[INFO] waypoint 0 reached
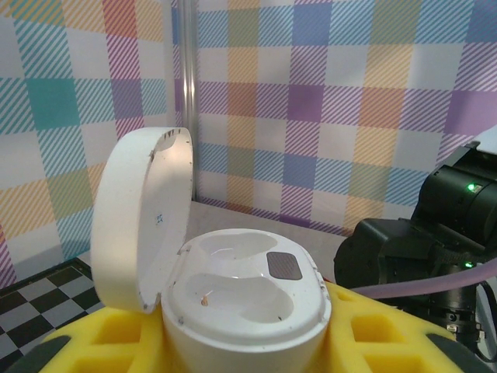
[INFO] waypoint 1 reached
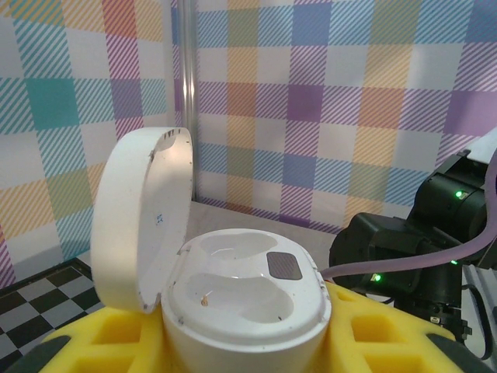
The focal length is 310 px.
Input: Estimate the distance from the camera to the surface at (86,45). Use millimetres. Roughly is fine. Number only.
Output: 592
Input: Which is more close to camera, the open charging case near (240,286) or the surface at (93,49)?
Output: open charging case near (240,286)
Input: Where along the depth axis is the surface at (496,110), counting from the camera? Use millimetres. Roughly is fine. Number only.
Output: 597
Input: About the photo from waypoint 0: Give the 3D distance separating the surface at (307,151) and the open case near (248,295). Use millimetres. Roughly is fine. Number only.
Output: 753
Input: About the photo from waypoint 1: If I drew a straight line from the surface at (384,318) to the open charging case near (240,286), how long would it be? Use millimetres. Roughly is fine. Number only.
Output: 33
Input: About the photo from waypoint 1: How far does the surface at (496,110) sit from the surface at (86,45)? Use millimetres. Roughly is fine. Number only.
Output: 820
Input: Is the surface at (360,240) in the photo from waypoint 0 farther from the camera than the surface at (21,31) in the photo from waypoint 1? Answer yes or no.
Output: no
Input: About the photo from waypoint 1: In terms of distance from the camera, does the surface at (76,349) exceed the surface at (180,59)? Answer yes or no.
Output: no
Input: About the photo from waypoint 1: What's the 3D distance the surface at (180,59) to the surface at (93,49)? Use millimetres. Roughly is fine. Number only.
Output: 274
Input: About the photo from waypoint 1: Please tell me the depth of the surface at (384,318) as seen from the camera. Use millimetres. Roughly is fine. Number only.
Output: 67
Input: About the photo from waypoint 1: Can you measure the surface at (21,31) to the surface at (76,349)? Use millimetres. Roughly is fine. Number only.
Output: 616
